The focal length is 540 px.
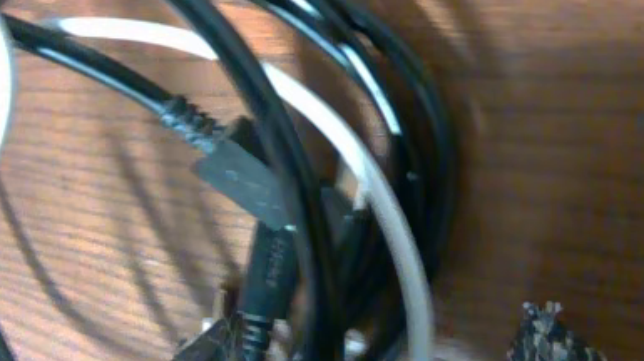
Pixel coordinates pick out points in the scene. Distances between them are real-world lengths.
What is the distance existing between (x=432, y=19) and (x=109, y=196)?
0.10 m

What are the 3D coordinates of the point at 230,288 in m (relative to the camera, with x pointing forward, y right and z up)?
(0.129, -0.021, -0.025)

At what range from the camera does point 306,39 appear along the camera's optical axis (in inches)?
4.51

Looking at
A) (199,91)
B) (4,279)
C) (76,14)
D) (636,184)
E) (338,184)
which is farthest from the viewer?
(4,279)

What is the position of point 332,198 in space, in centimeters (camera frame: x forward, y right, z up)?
(10.3, 0.2, -0.3)

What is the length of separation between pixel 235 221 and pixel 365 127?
1.56 inches

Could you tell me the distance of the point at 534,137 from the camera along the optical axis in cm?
9.3

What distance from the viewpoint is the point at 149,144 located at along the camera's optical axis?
140mm

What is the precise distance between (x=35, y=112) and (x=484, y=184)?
0.427 ft

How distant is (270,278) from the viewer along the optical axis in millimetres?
112

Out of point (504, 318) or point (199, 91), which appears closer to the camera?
point (504, 318)

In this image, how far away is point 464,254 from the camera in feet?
0.33

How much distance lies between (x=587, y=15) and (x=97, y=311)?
0.14 metres

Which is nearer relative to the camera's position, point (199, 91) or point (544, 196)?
point (544, 196)

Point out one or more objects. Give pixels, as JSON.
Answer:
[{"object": "black cables", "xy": [256, 94]}]

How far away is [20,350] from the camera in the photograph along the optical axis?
0.564 feet

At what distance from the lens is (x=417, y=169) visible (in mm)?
100

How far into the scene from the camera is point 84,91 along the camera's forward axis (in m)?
0.15
